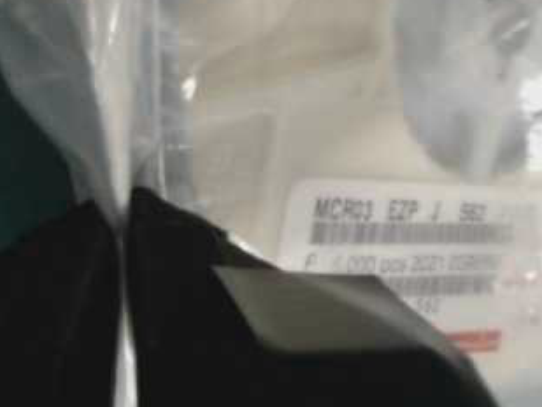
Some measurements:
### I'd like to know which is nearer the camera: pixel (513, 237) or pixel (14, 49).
pixel (14, 49)

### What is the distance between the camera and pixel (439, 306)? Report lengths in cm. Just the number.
21.3

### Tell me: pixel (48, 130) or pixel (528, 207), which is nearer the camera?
pixel (48, 130)

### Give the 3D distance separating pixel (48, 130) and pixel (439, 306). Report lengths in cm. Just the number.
9.3

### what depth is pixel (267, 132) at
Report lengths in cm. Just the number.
17.5

